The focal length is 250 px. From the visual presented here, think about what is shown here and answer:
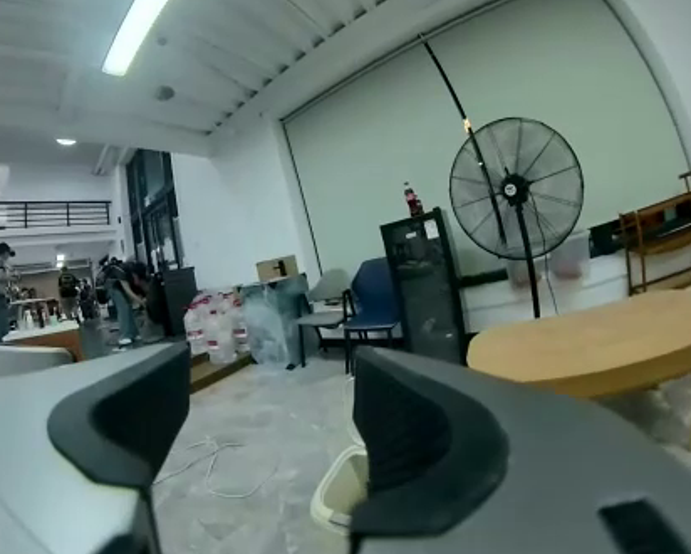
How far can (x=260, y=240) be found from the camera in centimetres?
281.2

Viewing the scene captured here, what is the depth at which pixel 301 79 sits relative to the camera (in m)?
2.075

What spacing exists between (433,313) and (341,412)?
811mm

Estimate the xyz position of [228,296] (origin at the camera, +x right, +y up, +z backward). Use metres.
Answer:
(-1.328, -0.262, -2.753)

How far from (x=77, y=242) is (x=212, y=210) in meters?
3.719

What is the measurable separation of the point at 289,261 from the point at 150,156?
412.6 cm

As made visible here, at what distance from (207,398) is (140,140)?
275.8 centimetres

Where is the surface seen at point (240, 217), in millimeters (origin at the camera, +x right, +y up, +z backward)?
(-1283, 725, -2886)

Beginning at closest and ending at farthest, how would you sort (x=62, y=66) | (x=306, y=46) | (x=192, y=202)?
(x=62, y=66), (x=306, y=46), (x=192, y=202)

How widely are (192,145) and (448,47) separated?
3108 millimetres

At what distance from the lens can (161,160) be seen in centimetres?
357.3

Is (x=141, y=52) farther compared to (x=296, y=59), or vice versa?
(x=296, y=59)

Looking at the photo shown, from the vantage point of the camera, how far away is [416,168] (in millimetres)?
2146

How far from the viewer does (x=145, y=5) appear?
1.938 feet

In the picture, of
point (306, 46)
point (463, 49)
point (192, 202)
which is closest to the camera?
point (463, 49)

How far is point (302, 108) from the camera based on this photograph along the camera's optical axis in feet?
8.004

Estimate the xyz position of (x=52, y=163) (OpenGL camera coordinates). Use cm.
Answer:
(-615.0, 220.6, -270.1)

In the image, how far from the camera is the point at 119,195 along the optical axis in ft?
12.347

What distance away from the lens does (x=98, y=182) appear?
3.655m

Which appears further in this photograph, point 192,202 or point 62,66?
point 192,202

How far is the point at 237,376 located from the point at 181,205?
9.865 feet

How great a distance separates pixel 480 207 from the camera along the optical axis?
151.2 cm

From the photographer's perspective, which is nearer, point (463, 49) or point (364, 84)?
point (463, 49)
